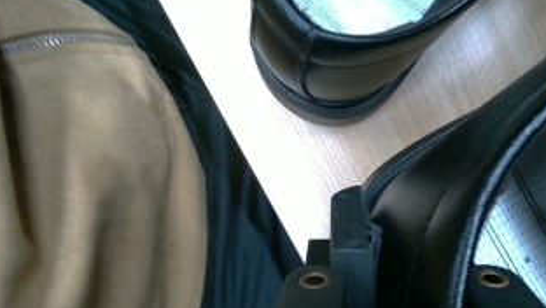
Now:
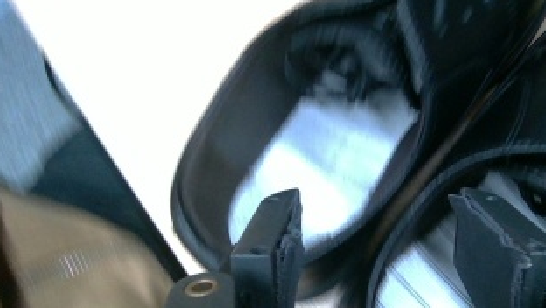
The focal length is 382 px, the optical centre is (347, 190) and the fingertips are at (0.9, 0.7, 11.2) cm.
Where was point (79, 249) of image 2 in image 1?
[70, 32]
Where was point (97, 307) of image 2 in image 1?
[93, 90]
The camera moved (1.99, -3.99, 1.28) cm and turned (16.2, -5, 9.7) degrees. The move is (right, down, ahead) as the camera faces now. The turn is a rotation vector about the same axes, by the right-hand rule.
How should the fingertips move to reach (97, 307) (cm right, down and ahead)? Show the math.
In image 1: (93, 90)
Lens distortion: small
With the camera's turn undone = (93, 90) rotated by (-16.2, 5, -9.7) degrees = (139, 240)
Shift in y = 240 - 307 = -67 px
Pixels from centre = 240 - 190 = 50 px
Depth = (focal length * move down - pixels from centre * move ahead) / shift = (382 * (-3.99) - 50 * 1.28) / (-67) = (-1524.18 - 64) / (-67) = -1588.18 / (-67) = 23.7 cm
Right of the camera ~ -15.8 cm
Down from the camera ~ 7.3 cm
From the fingertips = (right, down, depth) - fingertips = (-15.8, 7.3, 23.7) - (0.9, 0.7, 11.2) = (-16.7, 6.6, 12.5) cm
Between the fingers? no
